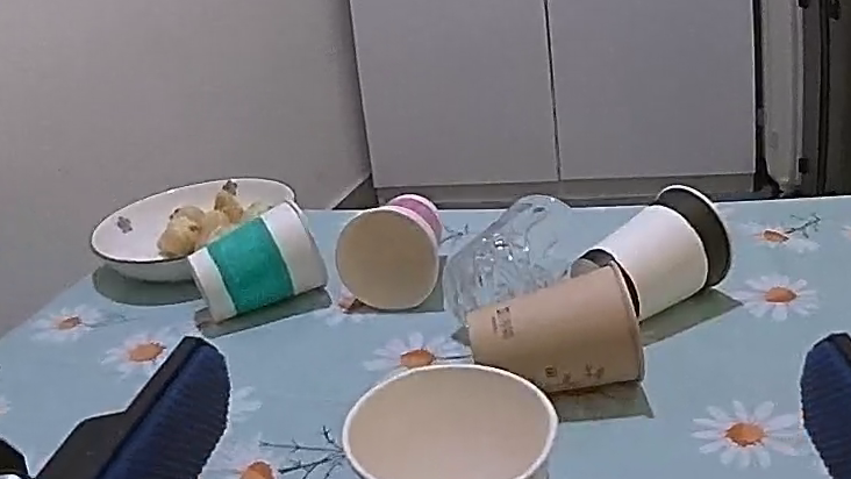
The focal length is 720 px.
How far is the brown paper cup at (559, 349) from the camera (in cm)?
39.5
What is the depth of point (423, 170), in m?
1.895
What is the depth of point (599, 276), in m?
0.387
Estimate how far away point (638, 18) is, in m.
1.686
